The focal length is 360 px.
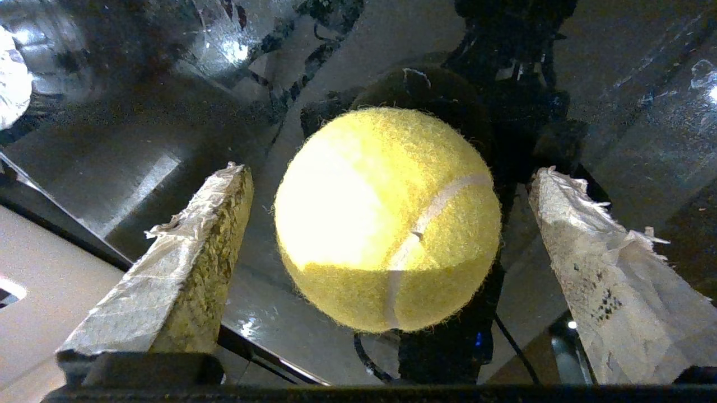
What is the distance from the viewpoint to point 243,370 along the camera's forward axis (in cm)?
27.6

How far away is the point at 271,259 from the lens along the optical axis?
187mm

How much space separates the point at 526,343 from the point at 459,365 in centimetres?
3.8

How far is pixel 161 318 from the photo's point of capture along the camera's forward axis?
0.246 ft

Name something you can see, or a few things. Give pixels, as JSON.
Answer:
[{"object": "tennis ball", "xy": [388, 220]}]

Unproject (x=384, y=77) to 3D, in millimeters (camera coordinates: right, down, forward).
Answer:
(9, -45, 129)

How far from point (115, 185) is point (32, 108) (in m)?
0.049

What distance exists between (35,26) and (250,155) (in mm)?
105

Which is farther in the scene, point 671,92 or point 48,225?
point 48,225

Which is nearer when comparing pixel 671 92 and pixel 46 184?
pixel 671 92

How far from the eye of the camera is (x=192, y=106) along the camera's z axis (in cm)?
15.6

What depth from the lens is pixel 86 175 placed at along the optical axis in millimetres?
189

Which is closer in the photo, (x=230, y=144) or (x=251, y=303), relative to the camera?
(x=230, y=144)

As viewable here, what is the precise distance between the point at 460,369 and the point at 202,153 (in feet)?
0.561

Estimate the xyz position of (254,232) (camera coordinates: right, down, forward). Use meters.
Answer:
(-0.053, 0.015, 0.182)

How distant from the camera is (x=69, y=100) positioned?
169 millimetres

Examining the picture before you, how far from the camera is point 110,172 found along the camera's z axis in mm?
185

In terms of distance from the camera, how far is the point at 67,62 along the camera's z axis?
159mm
